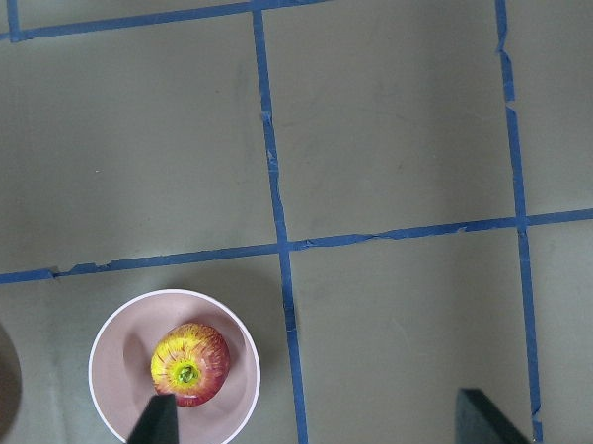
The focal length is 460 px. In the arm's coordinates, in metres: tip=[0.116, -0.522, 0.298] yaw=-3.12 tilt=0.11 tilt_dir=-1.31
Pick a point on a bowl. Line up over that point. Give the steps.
Bowl: pixel (120, 382)
Where the gripper would land: (300, 299)
Offset right in the image ≈ -0.173 m
Offset up in the image ≈ -0.072 m
Image right, in the arm's axes = (cos(yaw), sin(yaw)) = (cos(-3.12), sin(-3.12)) = (-1.000, -0.022)
Image up, in the arm's axes = (-sin(yaw), cos(yaw)) = (0.022, -1.000)
Move = offset right × image right + offset up × image up = -0.173 × (-1.000, -0.022) + (-0.072) × (0.022, -1.000) = (0.171, 0.076) m
Goal = tip + move = (0.116, -0.522) + (0.171, 0.076) = (0.287, -0.446) m
Length of the move = √(0.171² + 0.076²) = 0.187 m
Lined up before moving (within 0.02 m)? 0.187 ≥ 0.02, so no
